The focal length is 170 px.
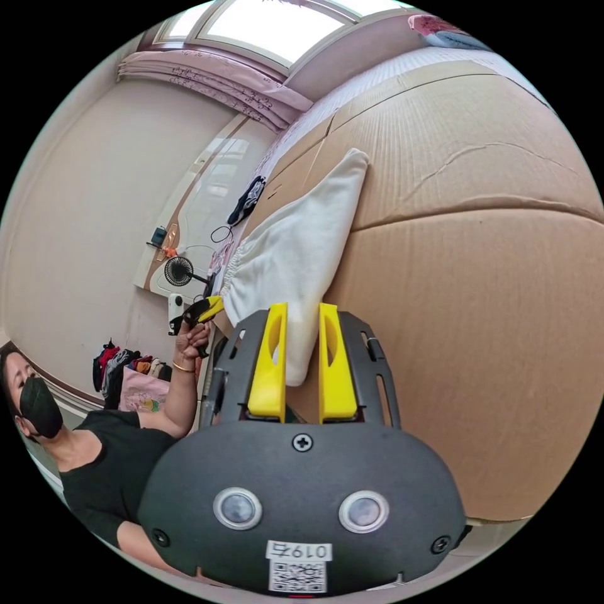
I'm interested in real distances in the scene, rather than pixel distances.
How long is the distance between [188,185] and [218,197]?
2.190 ft

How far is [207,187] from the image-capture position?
2414 mm

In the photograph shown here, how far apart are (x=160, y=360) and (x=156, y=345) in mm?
312

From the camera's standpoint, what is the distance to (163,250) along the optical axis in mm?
2212

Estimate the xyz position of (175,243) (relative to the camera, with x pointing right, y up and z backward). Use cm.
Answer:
(-205.8, 111.4, -226.8)

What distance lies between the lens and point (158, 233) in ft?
6.973

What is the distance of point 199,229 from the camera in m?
2.421

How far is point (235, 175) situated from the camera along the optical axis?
2605 millimetres

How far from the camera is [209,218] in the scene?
2.476 meters

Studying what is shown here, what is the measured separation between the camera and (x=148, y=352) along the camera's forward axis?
251.7 cm

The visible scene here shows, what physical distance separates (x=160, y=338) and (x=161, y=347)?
0.178 meters

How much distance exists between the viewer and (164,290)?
2.338 metres

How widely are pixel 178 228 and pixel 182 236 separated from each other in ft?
0.612

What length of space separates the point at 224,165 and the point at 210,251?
1.886 metres

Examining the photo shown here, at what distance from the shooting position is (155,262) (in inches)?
87.31

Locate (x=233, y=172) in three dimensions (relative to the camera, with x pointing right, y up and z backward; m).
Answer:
(-1.315, 2.698, -2.587)

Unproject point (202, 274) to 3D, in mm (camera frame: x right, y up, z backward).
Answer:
(-1603, 623, -2522)
